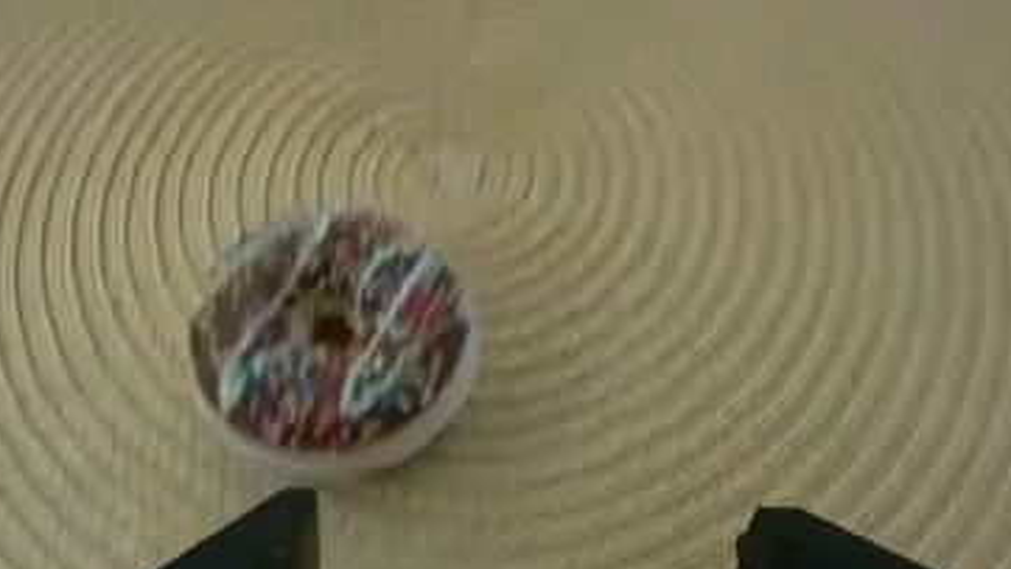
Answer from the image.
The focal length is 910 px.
Q1. please estimate depth for the tiny brown donut
A1. 14.8 cm

Q2. how wide would u say the tiny brown donut is
A2. 4.7 cm

